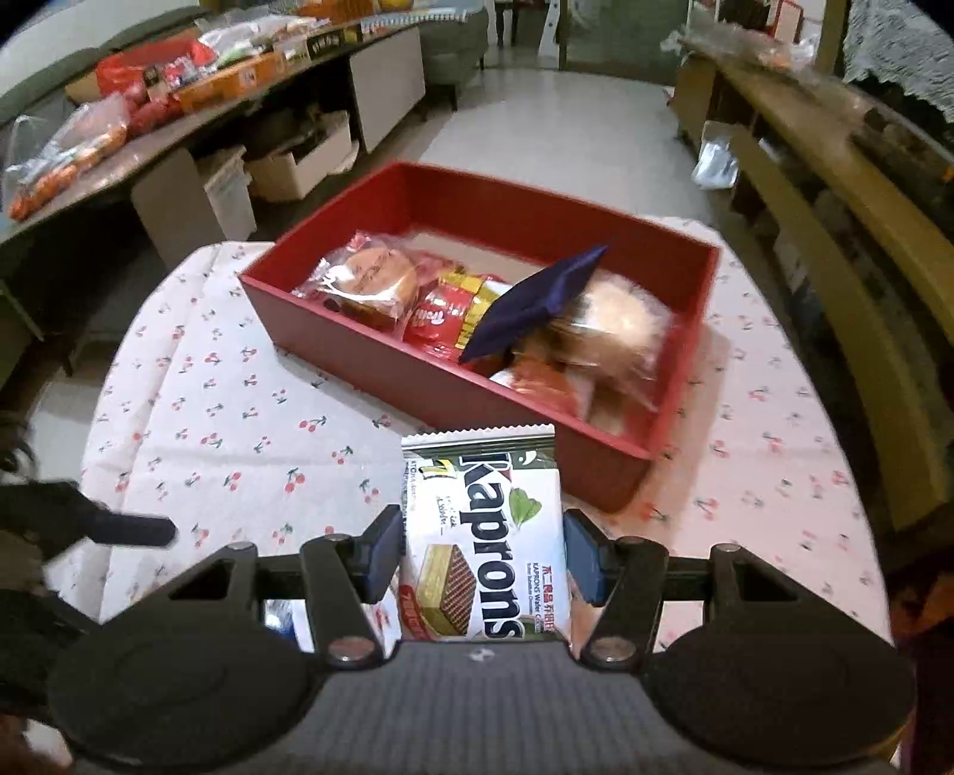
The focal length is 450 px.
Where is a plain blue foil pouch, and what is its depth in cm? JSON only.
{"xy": [544, 294], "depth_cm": 23.4}
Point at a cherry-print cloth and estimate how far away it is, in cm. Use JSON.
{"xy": [213, 431], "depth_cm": 27.7}
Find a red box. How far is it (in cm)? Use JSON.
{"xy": [528, 224], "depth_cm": 33.6}
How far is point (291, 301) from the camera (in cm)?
24.8
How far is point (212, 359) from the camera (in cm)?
31.7
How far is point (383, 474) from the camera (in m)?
0.26
